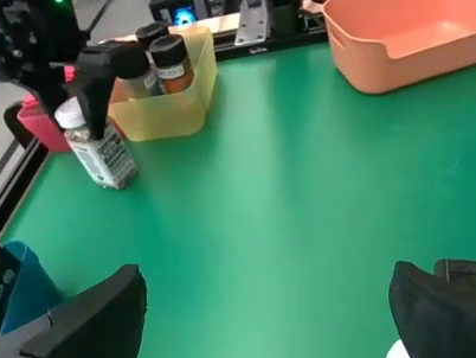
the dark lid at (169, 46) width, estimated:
41 mm.
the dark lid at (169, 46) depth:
457 mm.
